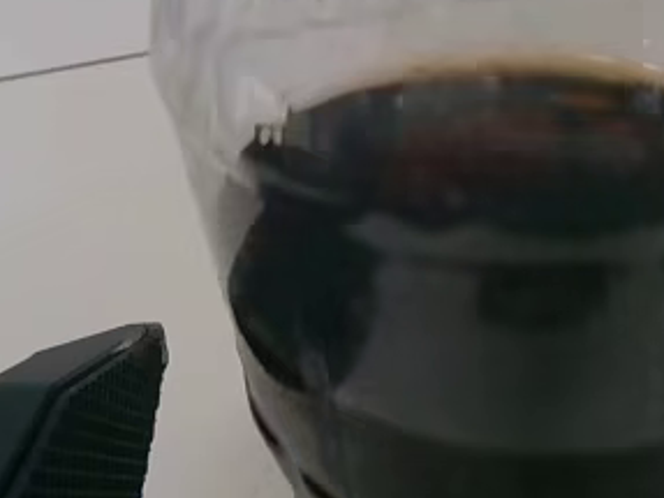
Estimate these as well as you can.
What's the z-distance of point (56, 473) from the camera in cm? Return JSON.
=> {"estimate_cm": 7.3}
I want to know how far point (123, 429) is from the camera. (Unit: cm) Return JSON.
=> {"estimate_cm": 8.8}
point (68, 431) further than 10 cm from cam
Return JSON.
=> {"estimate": false}
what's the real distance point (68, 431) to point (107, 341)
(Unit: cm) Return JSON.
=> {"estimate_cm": 1.8}
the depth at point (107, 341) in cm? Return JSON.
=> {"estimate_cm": 9.3}
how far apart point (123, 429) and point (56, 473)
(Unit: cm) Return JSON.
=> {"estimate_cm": 1.5}
